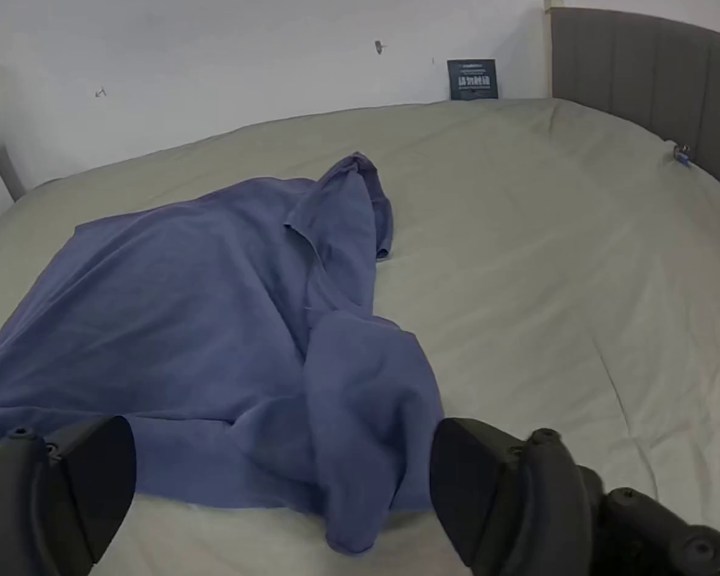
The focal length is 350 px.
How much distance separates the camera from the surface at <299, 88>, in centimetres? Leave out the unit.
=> 96.9
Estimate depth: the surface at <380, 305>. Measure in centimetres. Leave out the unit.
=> 33.0
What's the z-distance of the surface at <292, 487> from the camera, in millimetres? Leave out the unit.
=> 190
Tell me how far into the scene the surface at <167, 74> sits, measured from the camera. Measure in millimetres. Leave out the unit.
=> 863
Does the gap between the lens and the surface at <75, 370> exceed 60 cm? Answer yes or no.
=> no
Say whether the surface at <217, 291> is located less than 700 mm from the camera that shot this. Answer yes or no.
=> yes
